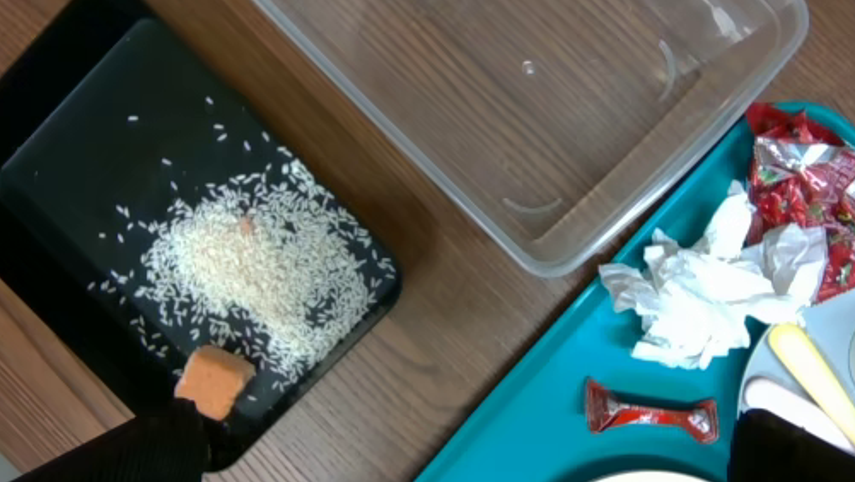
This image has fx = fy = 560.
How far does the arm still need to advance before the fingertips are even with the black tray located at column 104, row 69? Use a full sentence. The approach-axis offset between the TCP and the black tray located at column 104, row 69 is 31.0 centimetres.
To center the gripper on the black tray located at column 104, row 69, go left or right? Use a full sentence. For alignment with the black tray located at column 104, row 69, the direction of travel is left.
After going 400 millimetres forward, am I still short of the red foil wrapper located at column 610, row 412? no
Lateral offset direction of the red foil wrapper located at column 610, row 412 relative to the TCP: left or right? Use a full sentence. Aligning the TCP with the red foil wrapper located at column 610, row 412 requires a shift to the right.
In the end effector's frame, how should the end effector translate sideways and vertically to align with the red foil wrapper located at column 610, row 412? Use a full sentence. The alignment correction needed for the red foil wrapper located at column 610, row 412 in the gripper frame is 8.7 centimetres to the right and 17.6 centimetres down.
